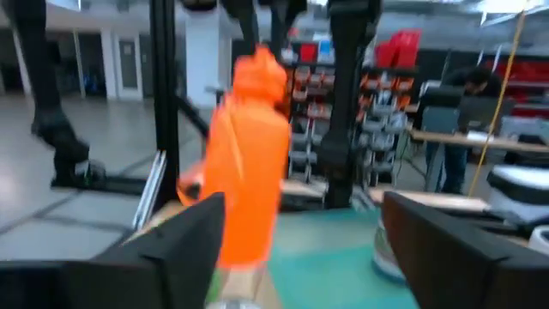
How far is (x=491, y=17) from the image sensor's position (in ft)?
13.298

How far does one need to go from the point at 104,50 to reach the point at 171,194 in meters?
5.177

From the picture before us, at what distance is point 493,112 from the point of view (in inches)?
73.92

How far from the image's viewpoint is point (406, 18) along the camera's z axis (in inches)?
168.01

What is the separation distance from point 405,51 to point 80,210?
2647 mm

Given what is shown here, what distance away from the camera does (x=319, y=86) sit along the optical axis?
6.719ft

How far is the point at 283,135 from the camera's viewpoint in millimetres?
243

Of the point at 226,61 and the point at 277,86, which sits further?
the point at 226,61

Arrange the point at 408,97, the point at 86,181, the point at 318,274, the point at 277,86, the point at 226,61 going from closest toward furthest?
the point at 277,86 → the point at 318,274 → the point at 86,181 → the point at 408,97 → the point at 226,61

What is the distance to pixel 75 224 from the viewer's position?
1.929 m

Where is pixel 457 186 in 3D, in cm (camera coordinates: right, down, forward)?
(157.4, 26.9, 238.8)

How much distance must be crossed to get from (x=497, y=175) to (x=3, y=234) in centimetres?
316.4

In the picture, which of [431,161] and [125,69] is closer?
[431,161]

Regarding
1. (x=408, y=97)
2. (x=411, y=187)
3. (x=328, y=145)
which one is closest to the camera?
(x=328, y=145)

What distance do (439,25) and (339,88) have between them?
188.79 inches

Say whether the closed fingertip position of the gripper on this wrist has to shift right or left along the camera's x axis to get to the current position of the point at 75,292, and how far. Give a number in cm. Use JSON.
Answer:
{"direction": "left", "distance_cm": 3.8}

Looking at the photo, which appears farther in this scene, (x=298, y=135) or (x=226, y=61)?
(x=226, y=61)

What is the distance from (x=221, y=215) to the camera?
9.8cm

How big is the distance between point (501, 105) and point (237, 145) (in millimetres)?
2258

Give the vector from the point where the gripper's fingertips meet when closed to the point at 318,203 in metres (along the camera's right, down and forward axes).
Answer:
(0.081, 0.085, 0.486)

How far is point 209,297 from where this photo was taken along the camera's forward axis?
1.004ft

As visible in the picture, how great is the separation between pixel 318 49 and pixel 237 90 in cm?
201.7

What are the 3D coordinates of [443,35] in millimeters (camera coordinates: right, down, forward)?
(2577, -1853, 4243)

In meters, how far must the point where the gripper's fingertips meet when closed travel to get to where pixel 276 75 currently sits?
0.159

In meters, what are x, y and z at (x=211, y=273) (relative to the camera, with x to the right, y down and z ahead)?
(-0.021, 0.038, 0.090)

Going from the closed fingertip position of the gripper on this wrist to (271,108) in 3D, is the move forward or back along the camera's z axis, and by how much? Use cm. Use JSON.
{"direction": "forward", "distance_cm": 13.7}

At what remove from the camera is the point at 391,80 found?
1910 millimetres
